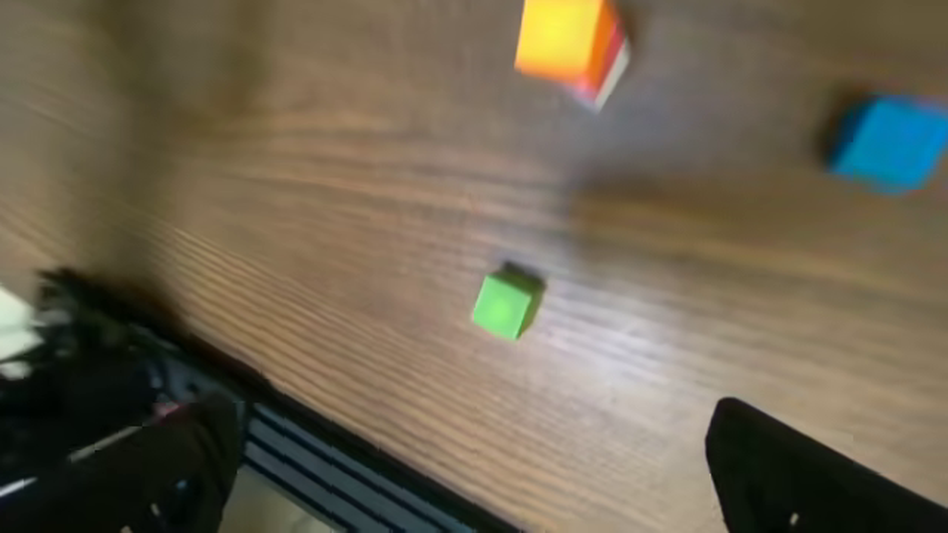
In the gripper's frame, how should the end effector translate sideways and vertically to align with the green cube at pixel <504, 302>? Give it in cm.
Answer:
The in-plane displacement from the gripper axis to the green cube at pixel <504, 302> amounts to 1.3 cm to the right and 5.5 cm down.
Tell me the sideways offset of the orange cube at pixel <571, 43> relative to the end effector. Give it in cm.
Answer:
For the orange cube at pixel <571, 43>: 3.0 cm to the right.
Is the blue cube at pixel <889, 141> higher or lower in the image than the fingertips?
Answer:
In the image, the blue cube at pixel <889, 141> appears higher than the fingertips.
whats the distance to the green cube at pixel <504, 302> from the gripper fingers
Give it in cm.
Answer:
The green cube at pixel <504, 302> is 14.5 cm away.
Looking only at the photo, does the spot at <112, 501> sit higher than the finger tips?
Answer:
No.
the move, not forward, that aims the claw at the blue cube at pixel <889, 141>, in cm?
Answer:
Adjust 14.7 cm to the right and 3.3 cm up.
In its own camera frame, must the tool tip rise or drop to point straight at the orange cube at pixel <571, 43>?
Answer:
Up, as the camera sees it.
